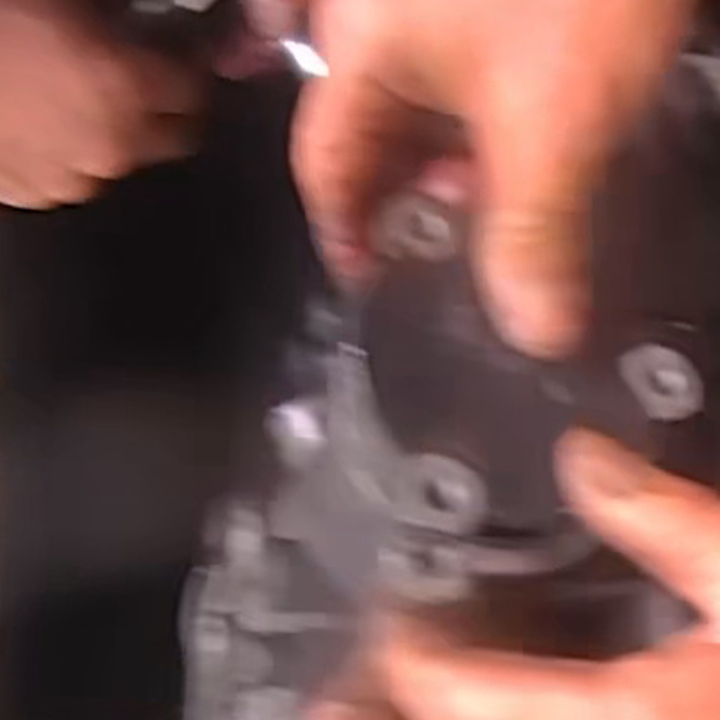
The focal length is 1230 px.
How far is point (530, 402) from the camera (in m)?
0.278
